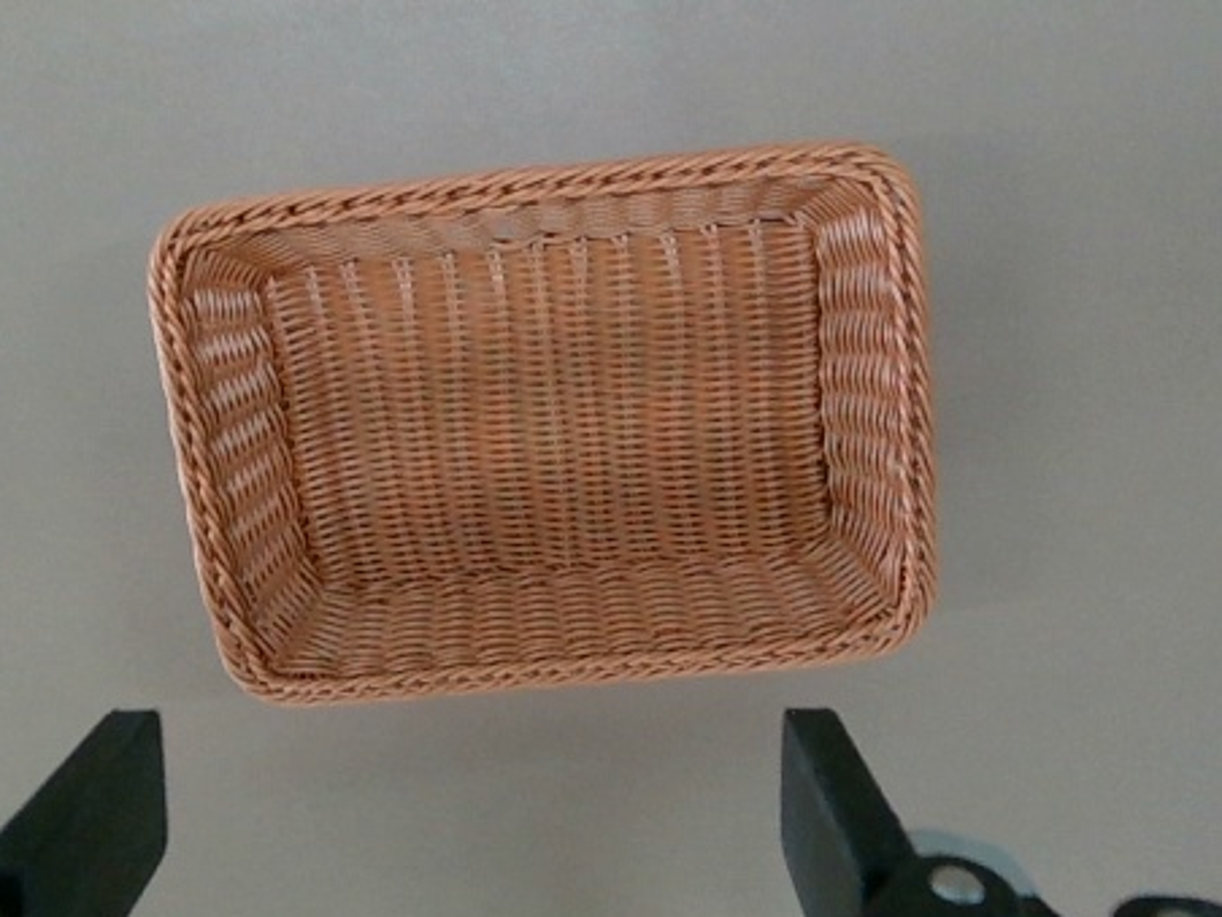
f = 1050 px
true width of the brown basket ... 240 millimeters
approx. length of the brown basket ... 341 millimeters
